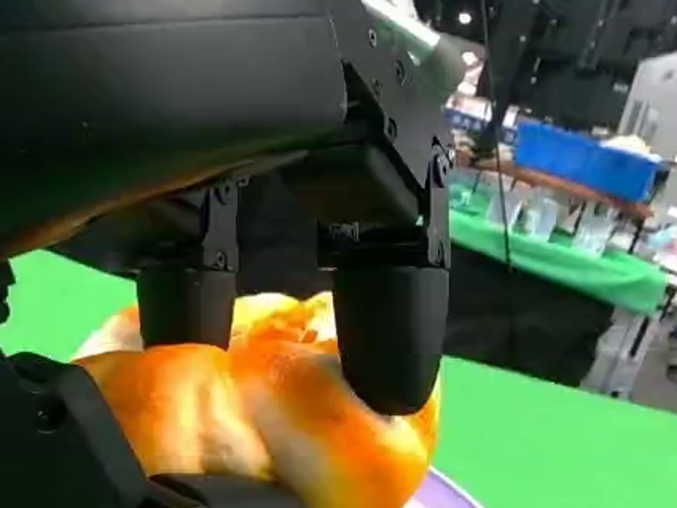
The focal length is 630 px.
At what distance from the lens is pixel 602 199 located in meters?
0.995

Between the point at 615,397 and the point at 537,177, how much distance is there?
378mm

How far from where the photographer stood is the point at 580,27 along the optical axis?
224.8 cm

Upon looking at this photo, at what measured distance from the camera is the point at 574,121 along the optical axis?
2.306 meters

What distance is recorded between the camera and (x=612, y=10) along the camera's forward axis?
2169mm

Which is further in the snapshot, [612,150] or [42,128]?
[612,150]

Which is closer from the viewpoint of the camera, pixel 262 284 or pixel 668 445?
pixel 668 445

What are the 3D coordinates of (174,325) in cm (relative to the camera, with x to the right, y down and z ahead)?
(-3.7, 1.6, 14.0)

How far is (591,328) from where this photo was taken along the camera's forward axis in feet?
3.076

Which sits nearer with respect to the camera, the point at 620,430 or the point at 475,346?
the point at 620,430

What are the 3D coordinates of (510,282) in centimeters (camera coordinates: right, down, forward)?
(26.2, 4.5, 95.0)

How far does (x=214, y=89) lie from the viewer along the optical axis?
7.1cm

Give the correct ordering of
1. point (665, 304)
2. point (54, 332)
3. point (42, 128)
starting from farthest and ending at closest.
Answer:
point (665, 304) → point (54, 332) → point (42, 128)

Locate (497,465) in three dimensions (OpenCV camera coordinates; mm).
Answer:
(95, 127, 363)

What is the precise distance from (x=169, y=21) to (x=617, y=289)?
96.1 cm

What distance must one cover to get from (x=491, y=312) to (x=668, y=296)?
27.0 centimetres

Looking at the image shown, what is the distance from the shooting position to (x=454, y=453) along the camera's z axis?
0.364 m

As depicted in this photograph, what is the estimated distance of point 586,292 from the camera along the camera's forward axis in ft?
3.049

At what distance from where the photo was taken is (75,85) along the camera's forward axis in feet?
0.200

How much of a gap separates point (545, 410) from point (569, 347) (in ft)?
1.639

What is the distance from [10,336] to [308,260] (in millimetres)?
595

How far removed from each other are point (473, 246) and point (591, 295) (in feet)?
0.627

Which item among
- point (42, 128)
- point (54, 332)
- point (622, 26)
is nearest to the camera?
point (42, 128)
